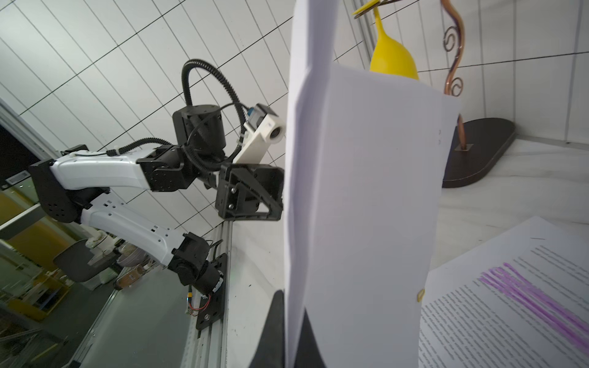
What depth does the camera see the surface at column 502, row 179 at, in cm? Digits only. 37.1
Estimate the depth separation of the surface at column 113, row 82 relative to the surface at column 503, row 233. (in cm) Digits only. 28.4
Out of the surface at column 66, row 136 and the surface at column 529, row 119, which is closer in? surface at column 529, row 119
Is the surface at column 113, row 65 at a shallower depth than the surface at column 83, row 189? No
